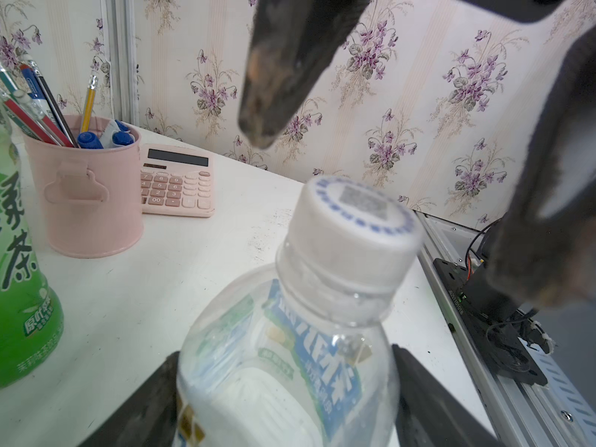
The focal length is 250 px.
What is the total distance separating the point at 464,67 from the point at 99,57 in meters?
0.781

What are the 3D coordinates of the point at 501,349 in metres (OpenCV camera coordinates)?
(0.255, 0.148, 0.323)

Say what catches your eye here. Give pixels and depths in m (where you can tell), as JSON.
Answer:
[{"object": "clear bottle", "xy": [285, 348]}, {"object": "pink pen cup", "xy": [89, 197], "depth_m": 0.229}, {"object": "pink calculator", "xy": [174, 186], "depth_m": 0.383}, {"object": "white cap", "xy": [358, 228]}]

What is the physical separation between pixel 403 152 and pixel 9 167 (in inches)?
25.64

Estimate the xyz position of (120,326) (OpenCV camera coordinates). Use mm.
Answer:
(-155, 84, 214)

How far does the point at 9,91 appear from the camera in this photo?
200 mm

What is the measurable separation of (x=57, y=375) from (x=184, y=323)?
3.51 inches

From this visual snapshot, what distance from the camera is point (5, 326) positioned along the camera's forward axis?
14.5 centimetres

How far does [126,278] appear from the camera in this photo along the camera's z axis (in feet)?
0.830

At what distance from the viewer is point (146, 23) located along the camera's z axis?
54.5cm

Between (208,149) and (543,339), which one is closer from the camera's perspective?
(543,339)

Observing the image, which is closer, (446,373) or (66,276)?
(66,276)

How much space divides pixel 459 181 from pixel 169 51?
755 mm

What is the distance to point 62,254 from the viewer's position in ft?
0.827

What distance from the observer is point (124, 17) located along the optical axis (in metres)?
0.526

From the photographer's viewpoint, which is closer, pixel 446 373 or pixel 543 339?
pixel 446 373

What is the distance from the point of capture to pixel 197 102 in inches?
24.08

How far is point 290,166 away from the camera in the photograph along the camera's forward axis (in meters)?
0.660
